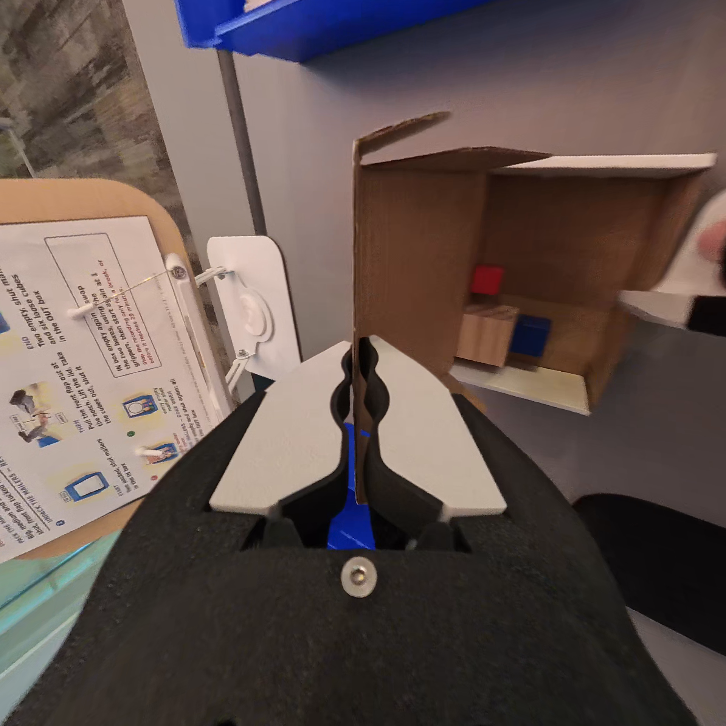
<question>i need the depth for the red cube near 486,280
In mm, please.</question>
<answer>That's 243 millimetres.</answer>
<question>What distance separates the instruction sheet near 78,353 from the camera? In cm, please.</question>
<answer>Estimated at 27.1 centimetres.</answer>
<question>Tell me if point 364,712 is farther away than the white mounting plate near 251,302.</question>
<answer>Nope</answer>
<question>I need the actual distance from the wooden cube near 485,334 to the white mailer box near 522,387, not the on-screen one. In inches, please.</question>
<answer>Approximately 2.0 inches.</answer>
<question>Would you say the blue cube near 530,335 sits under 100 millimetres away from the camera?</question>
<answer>Nope</answer>
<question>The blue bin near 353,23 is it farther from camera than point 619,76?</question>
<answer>Yep</answer>
